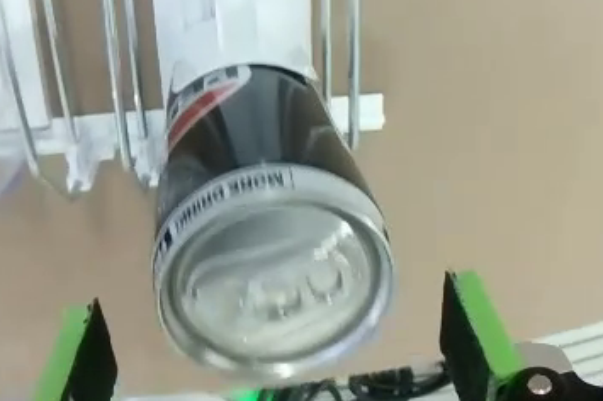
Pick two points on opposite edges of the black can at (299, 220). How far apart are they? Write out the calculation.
Real span ≈ 5.0 cm
Endpoints: (157, 220), (383, 220)
Span in the image = 383 - 157 = 226 px
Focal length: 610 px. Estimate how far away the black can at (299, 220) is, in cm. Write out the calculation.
Distance from the camera = focal length × real span / span in the image = 610 × 5.0 / 226 = 13.5 cm
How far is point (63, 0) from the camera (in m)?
0.243
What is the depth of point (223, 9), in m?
0.227
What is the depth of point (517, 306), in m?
0.342
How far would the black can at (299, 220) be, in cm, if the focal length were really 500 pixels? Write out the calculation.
Distance from the camera = focal length × real span / span in the image = 500 × 5.0 / 226 = 11.1 cm
